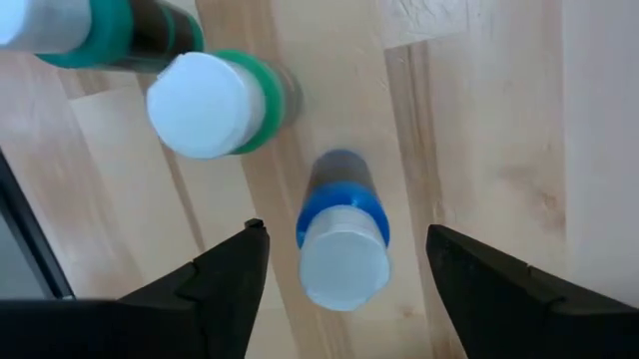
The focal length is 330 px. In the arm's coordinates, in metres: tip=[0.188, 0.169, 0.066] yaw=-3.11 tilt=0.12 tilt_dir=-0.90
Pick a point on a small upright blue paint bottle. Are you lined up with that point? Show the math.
Small upright blue paint bottle: at (341, 239)
Spot straight below the gripper: (350, 235)
Error right in the image ≈ -0.003 m
Error up in the image ≈ 0.007 m
Image right, in the arm's axes = (cos(yaw), sin(yaw)) = (cos(-3.11), sin(-3.11)) = (-1.000, -0.032)
Image up, in the arm's axes = (-sin(yaw), cos(yaw)) = (0.032, -1.000)
Move = error right · image right + error up · image up = -0.003 · (-1.000, -0.032) + 0.007 · (0.032, -1.000) = (0.003, -0.007) m
Target = tip + move = (0.188, 0.169) + (0.003, -0.007) = (0.191, 0.162) m
Length of the move = √(0.003² + (-0.007)²) = 0.008 m
Lined up (within 0.02 m)? 0.008 < 0.02, so yes
